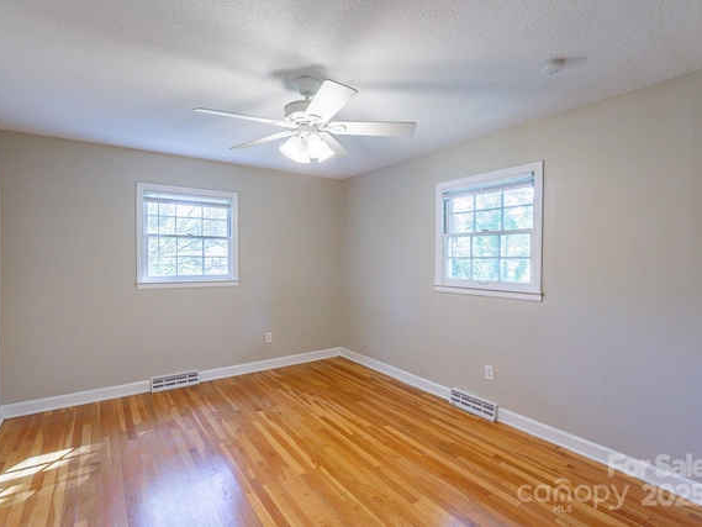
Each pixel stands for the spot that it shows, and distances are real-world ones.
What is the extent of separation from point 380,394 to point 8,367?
331 centimetres

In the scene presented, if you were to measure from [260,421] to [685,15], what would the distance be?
139 inches

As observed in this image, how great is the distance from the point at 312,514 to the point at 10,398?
2.90 m

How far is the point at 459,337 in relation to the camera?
133 inches

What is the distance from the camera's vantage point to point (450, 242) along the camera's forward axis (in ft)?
11.4

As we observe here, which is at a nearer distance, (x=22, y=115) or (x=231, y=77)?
(x=231, y=77)

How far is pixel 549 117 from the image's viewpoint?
8.91ft

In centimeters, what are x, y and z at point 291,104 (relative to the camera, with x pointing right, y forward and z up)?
(-34, 202, 91)

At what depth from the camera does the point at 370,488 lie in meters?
2.12

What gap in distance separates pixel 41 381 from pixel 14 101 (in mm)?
2312

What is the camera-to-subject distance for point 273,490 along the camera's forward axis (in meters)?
2.07

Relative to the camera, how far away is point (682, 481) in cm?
210

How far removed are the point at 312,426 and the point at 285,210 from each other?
8.54 ft

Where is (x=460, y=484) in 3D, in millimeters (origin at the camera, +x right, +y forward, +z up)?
(661, 2162, -1336)

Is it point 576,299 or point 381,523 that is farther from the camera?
point 576,299

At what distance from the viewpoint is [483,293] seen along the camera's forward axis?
316 cm

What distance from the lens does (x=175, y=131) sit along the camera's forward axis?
9.72 ft

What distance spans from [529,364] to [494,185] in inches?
59.4

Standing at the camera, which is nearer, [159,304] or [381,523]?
[381,523]

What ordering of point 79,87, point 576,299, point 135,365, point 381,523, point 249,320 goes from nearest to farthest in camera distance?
point 381,523, point 79,87, point 576,299, point 135,365, point 249,320

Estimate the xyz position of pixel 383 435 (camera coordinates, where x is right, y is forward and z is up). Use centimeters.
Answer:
(25, 275, -133)

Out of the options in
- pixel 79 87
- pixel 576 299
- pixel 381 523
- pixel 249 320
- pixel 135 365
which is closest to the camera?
pixel 381 523

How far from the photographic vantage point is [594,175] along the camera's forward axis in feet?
8.17
